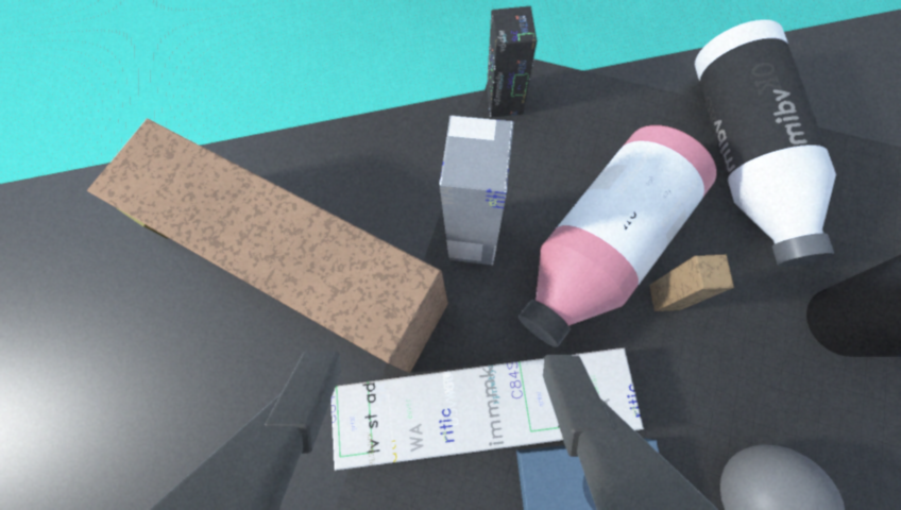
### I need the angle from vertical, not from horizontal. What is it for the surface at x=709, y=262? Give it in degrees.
90°

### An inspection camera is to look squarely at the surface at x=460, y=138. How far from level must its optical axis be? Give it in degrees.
90°

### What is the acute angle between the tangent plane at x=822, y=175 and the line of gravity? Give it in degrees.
59°

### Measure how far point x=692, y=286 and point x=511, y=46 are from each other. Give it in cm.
18.4cm

